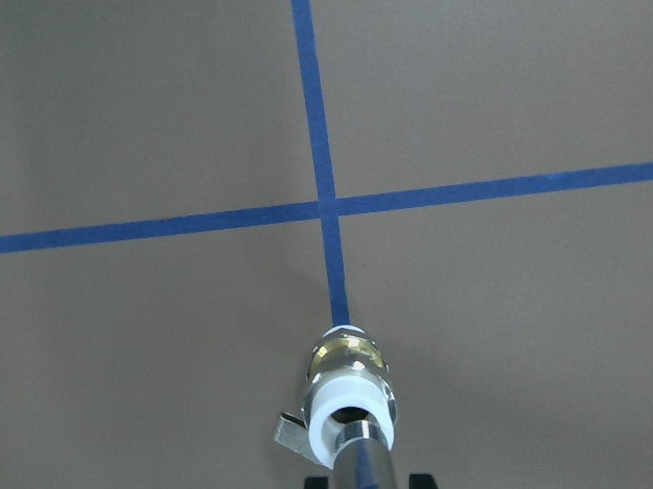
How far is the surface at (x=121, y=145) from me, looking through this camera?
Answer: about 27.0cm
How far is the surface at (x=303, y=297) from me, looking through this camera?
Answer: about 27.7cm
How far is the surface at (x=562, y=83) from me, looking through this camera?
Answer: about 26.0cm
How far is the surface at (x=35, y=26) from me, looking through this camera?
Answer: about 26.3cm
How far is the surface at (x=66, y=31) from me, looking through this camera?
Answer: about 26.3cm
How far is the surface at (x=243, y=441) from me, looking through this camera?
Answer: about 28.8cm
